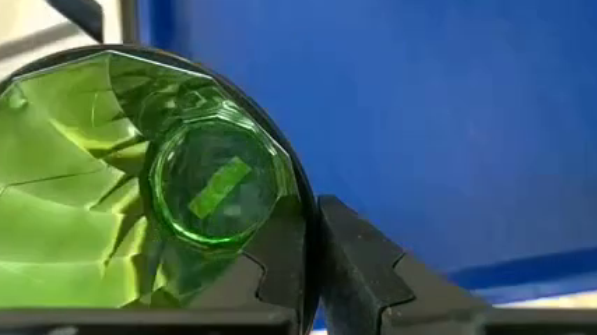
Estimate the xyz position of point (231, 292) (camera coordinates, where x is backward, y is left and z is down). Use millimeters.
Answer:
(-62, 9, 17)

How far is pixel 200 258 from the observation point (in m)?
0.131

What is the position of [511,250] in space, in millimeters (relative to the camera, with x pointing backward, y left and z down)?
(-276, -124, 48)

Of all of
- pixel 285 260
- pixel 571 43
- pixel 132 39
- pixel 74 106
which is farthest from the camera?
pixel 132 39

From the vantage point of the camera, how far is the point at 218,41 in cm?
35.9

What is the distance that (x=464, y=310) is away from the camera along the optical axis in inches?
1.70

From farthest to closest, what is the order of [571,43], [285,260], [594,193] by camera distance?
1. [571,43]
2. [594,193]
3. [285,260]

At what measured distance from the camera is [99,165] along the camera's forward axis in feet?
0.425

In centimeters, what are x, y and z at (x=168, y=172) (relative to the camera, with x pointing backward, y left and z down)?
(-13.5, 3.9, 0.1)

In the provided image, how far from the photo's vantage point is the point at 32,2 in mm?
1627

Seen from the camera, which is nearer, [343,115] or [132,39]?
[343,115]

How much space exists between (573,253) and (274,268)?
25.5 centimetres

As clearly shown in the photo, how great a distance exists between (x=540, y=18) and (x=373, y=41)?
0.358 ft

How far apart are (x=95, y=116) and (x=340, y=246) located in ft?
0.269

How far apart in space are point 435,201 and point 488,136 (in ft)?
0.177

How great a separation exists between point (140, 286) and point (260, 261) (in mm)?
68

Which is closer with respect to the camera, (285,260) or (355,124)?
(285,260)

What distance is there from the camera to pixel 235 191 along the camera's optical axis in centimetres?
13.3

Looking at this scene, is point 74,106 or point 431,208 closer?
point 74,106

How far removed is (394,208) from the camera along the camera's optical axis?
0.298m

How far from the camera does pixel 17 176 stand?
118 millimetres

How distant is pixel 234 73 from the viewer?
1.144 ft

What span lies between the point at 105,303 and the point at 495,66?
27.7 cm
